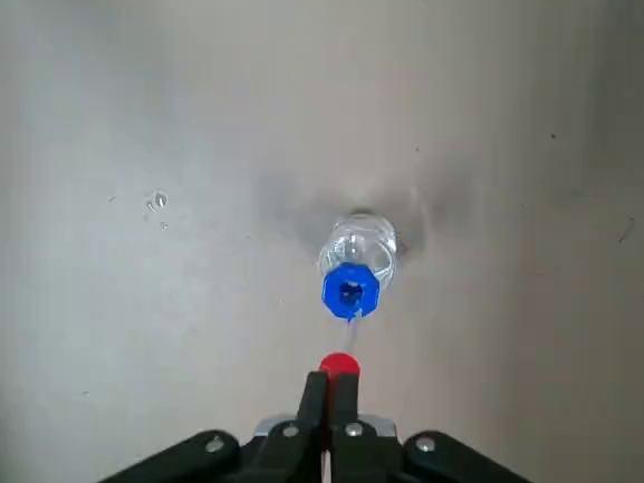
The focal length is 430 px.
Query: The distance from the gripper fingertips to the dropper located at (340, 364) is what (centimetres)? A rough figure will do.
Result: 1 cm
